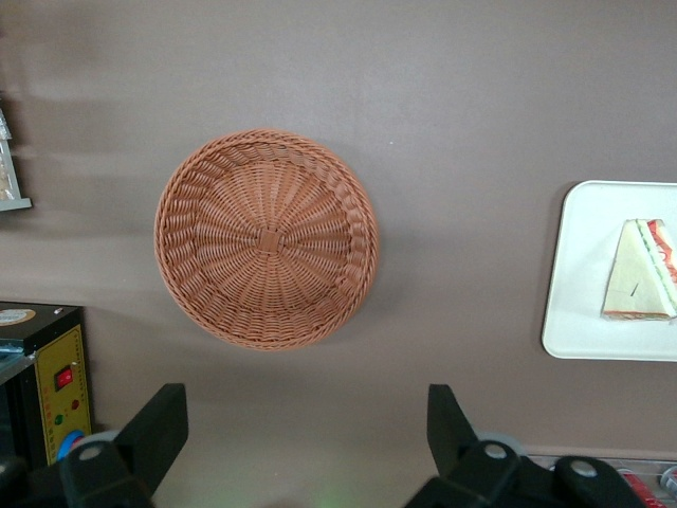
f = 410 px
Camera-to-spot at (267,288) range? The picture puts the spot at (267,288) at a depth of 59.0 cm.
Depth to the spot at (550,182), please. The spot at (550,182) has a depth from the camera of 56.5 cm.
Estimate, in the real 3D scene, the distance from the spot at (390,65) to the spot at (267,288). The actual distance between the spot at (390,65) and the spot at (267,288) is close to 34.5 cm.
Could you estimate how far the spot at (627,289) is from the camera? Looking through the camera, the spot at (627,289) is about 59.2 cm away.
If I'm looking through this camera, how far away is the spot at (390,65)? The picture puts the spot at (390,65) at a depth of 53.1 cm.
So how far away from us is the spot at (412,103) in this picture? The spot at (412,103) lies at roughly 54.2 cm from the camera.
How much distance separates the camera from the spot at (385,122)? From the lens, the spot at (385,122) is about 54.8 cm away.
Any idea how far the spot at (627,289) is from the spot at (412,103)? From the spot at (627,289) to the spot at (412,103) it is 41.2 cm.
